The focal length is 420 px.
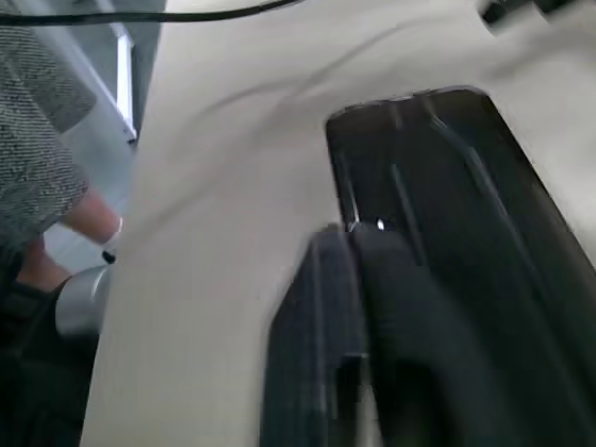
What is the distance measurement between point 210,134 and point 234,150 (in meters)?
0.026

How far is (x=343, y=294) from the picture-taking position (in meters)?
0.066

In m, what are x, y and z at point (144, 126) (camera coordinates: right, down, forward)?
(-0.108, -0.068, 0.289)

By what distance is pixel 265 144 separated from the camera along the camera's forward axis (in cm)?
24.8

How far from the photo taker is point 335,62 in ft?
0.920

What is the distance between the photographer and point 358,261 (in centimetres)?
7.4

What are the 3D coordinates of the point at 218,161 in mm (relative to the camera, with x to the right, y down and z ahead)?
(-47, -37, 249)

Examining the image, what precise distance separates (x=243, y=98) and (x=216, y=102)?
0.019 metres

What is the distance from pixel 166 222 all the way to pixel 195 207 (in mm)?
18

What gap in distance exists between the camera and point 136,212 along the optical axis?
0.791 feet

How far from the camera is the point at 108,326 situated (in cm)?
20.2

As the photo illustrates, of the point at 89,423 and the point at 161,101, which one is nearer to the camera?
the point at 89,423

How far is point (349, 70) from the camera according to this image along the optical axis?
0.273m

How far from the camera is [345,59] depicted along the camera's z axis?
0.281 metres

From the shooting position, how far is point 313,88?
0.884 ft

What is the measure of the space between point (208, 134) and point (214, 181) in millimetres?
43

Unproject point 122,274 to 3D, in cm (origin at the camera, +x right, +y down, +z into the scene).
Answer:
(-9.2, 2.6, 21.8)

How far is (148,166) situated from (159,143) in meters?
0.020

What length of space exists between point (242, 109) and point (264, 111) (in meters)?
0.017
